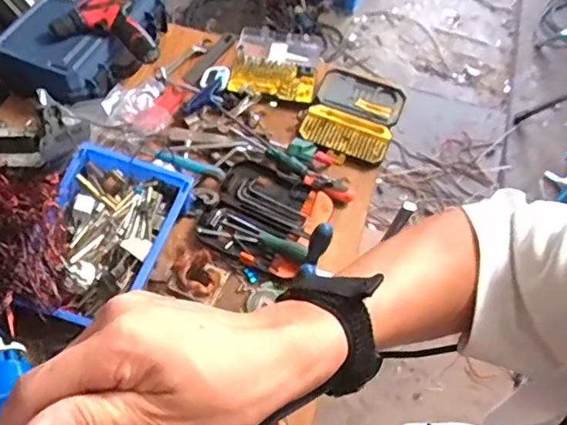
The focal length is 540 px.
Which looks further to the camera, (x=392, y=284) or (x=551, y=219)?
(x=551, y=219)

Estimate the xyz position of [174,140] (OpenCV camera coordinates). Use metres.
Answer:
(-0.226, -0.150, 1.114)

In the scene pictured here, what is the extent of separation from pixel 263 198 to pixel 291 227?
3.28 inches

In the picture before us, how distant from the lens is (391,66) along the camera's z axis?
2.764 m

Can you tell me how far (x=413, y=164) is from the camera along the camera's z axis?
2274 mm

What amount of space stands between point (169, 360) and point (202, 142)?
3.094 ft

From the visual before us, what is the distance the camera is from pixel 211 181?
3.492 ft

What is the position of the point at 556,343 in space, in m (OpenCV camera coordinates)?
(0.168, 0.081, 0.341)

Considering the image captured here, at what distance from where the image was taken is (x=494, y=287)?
1.165 feet

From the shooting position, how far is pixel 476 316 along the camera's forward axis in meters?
0.363

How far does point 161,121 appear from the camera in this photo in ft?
3.756

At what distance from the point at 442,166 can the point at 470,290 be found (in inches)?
80.35

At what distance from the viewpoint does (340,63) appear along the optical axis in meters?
2.586

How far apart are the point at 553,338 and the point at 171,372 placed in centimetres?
24.7

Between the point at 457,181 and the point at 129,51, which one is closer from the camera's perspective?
the point at 129,51

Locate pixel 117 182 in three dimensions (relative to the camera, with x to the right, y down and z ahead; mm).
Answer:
(-299, -54, 961)

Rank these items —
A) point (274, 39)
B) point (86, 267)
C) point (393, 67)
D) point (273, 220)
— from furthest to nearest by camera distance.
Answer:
1. point (393, 67)
2. point (274, 39)
3. point (273, 220)
4. point (86, 267)

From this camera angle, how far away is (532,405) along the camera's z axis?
0.405 metres

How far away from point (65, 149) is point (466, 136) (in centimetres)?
189.9

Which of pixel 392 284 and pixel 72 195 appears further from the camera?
pixel 72 195

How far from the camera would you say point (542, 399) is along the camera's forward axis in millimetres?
395

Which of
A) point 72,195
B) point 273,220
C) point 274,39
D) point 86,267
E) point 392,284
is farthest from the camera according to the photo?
point 274,39

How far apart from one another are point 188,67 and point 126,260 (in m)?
0.602
